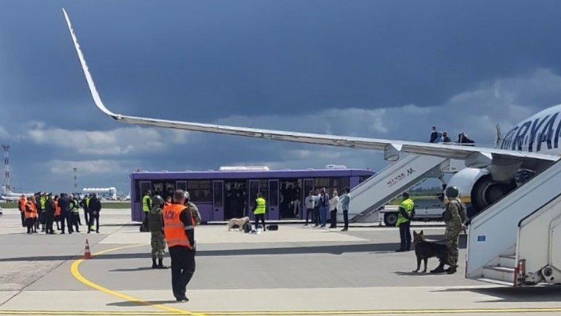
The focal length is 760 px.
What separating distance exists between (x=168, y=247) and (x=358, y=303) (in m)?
3.10

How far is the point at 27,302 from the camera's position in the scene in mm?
11688

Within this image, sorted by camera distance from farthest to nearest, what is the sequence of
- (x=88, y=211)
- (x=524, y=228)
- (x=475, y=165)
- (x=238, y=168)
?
(x=238, y=168) > (x=88, y=211) > (x=475, y=165) > (x=524, y=228)

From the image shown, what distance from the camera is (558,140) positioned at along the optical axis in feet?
67.2

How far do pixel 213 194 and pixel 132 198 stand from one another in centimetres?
418

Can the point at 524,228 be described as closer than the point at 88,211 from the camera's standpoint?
Yes

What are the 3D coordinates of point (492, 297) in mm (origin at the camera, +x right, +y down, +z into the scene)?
(3298, 2175, 11883)

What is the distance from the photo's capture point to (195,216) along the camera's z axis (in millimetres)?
16047

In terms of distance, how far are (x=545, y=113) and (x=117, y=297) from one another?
49.3ft

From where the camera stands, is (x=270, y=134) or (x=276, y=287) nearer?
(x=276, y=287)

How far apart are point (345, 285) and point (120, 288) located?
13.1 ft

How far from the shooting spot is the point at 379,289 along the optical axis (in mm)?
13070

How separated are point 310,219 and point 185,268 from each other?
29.0 meters

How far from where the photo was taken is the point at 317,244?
2323 cm

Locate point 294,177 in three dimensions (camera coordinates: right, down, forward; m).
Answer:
(0.71, 1.03, 40.03)

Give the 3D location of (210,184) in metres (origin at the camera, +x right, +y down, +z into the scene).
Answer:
(-3.66, 1.38, 39.97)

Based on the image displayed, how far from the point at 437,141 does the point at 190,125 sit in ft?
46.8

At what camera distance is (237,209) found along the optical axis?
3997 centimetres

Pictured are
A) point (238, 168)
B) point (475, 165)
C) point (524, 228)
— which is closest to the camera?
point (524, 228)

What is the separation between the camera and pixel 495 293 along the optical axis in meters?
12.3

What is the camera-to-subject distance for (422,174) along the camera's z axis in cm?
3288

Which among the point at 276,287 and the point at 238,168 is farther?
the point at 238,168

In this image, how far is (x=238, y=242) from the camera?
2525 cm
